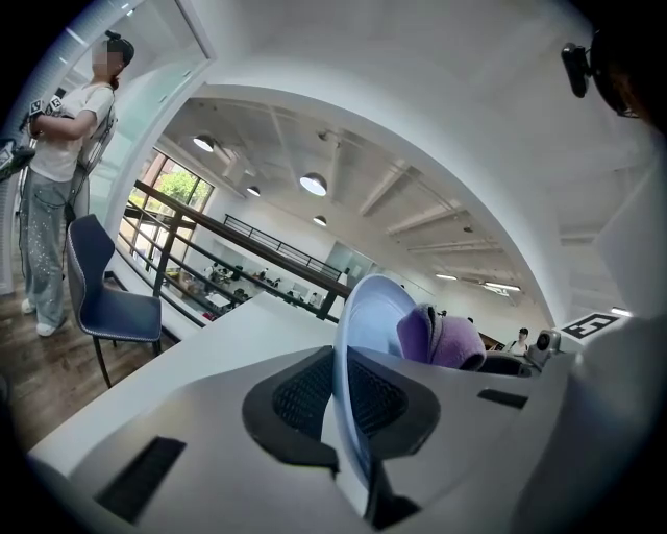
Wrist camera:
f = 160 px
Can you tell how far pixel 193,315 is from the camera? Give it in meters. 1.114m
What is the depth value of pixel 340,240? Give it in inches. 255.8in
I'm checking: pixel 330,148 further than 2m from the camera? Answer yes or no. yes
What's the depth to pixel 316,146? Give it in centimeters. 349.1cm
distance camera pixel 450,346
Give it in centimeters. 9.1cm
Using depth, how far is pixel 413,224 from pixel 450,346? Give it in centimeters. 574.5cm
